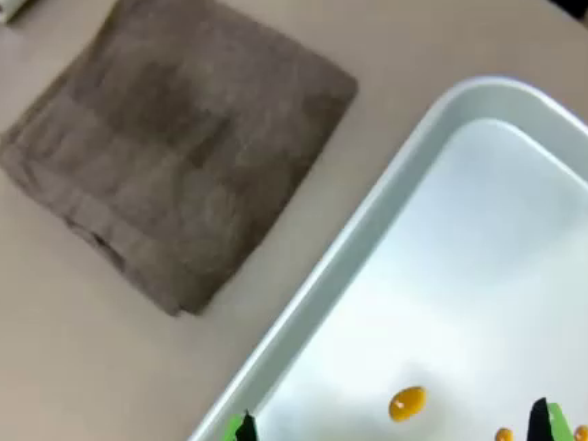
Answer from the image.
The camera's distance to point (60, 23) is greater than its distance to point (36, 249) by 4.2 centimetres.
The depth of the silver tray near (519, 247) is 25.0 centimetres.
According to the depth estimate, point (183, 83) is 27.1 centimetres from the camera.
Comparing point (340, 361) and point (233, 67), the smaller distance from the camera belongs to point (340, 361).
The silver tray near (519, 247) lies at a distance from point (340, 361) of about 11.5 centimetres.
